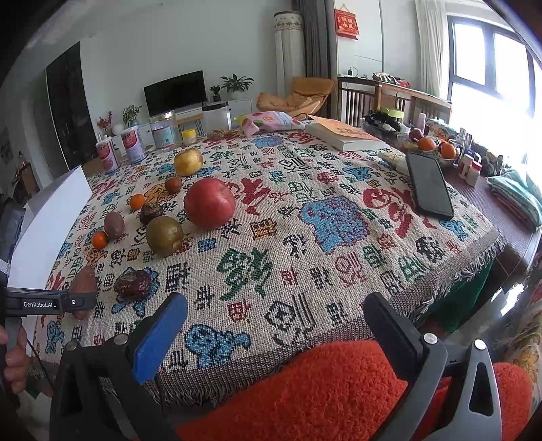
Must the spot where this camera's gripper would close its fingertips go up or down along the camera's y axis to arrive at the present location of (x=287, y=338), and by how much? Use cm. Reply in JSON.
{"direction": "down", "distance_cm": 5.3}

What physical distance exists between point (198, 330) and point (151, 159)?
0.580 m

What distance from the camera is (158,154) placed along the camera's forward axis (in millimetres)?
577

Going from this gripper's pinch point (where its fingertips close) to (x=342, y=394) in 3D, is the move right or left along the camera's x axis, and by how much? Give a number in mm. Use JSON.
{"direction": "right", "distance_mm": 41}

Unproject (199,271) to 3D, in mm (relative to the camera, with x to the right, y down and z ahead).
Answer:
(-85, 43, 223)

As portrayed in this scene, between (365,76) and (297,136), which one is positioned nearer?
(297,136)

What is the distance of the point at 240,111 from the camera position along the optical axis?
8.258ft

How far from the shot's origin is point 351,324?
16.6 centimetres

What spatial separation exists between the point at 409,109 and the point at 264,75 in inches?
86.99

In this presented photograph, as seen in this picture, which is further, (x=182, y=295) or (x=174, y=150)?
(x=174, y=150)

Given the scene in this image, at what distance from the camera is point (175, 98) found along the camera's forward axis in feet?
7.287

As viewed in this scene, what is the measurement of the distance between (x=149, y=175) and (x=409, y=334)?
561 mm

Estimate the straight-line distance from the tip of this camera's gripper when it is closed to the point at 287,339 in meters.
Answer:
0.063

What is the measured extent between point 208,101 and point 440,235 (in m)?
3.109

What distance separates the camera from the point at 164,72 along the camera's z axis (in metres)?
1.933

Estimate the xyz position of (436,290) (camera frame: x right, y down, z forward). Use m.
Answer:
(0.179, 0.063, 0.173)

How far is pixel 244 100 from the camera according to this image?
245.2 centimetres

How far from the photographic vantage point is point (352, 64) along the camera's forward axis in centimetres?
178.4

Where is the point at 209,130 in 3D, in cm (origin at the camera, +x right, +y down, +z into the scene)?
(-20.5, -32.6, 58.5)

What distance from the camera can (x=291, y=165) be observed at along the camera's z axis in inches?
15.96

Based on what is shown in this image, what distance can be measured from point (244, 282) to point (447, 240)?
28.3 centimetres

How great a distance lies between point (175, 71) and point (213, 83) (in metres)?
0.607

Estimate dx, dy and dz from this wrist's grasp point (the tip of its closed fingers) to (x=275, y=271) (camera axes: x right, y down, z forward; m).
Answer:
(0.000, 0.003, 0.085)

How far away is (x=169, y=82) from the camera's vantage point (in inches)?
80.21

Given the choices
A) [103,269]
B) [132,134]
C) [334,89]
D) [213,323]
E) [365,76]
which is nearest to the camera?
[213,323]

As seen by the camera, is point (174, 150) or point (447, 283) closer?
point (447, 283)

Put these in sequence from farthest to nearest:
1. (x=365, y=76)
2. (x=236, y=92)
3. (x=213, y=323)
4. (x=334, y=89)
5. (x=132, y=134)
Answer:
(x=236, y=92) > (x=334, y=89) > (x=365, y=76) > (x=132, y=134) > (x=213, y=323)
